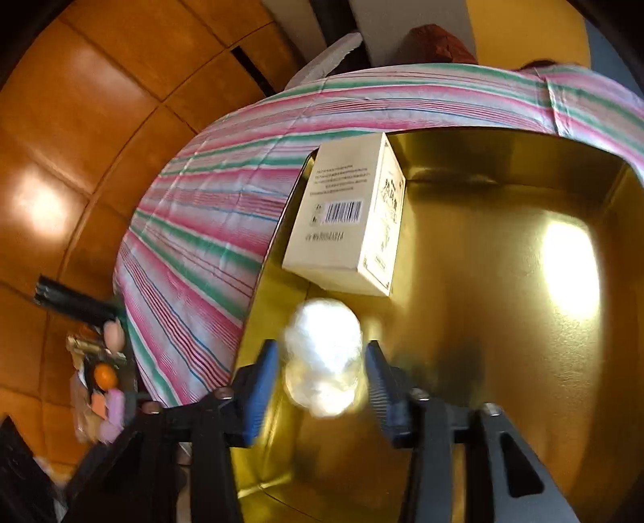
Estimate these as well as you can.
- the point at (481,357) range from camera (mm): 122
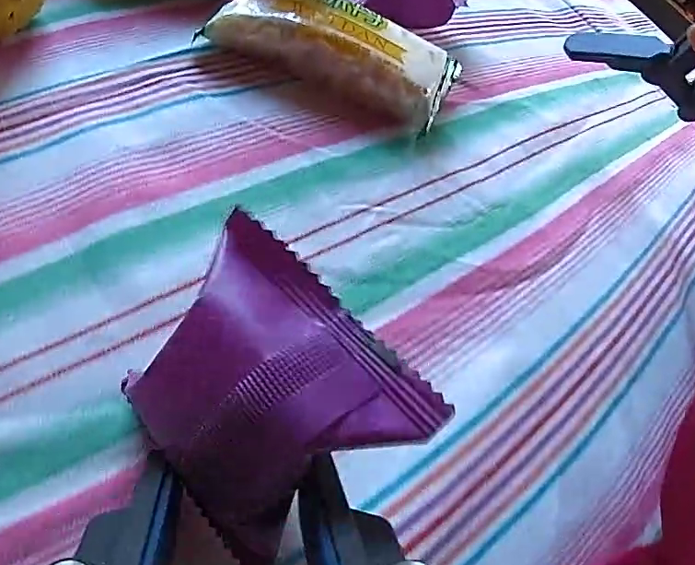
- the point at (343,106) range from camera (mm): 237
